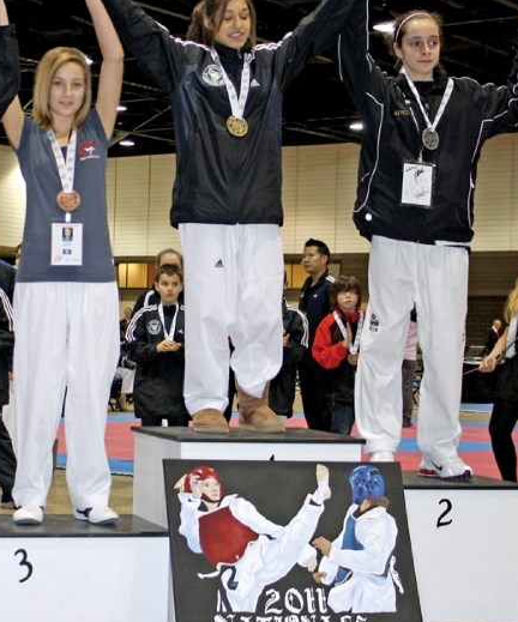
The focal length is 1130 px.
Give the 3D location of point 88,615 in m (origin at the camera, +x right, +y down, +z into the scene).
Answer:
(-0.65, 1.15, 4.32)

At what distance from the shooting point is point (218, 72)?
4.85m

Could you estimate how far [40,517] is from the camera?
442 centimetres

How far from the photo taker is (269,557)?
4.28m

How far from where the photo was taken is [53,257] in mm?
4439

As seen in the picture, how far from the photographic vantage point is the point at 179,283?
734 cm

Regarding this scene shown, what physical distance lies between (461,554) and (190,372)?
1377mm

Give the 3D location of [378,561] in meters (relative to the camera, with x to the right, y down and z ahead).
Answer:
(0.46, 0.97, 4.40)

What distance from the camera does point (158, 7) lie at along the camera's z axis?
51.4ft

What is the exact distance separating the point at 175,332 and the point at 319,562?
3.09 meters

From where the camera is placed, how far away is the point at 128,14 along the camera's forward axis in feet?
15.6

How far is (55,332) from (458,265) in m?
1.82

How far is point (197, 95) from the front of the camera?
484cm

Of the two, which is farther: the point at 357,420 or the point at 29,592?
the point at 357,420

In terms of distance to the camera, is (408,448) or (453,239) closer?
(453,239)

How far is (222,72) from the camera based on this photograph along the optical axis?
15.9 feet

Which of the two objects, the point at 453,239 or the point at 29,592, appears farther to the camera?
the point at 453,239

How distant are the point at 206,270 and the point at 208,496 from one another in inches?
39.9

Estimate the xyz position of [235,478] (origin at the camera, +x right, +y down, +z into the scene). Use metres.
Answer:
(-0.09, 0.65, 4.38)

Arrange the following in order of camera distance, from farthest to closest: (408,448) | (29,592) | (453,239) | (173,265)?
(408,448) → (173,265) → (453,239) → (29,592)

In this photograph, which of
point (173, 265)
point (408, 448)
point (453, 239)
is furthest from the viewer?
point (408, 448)

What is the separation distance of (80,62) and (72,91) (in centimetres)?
13

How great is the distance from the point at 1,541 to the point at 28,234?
1.20m
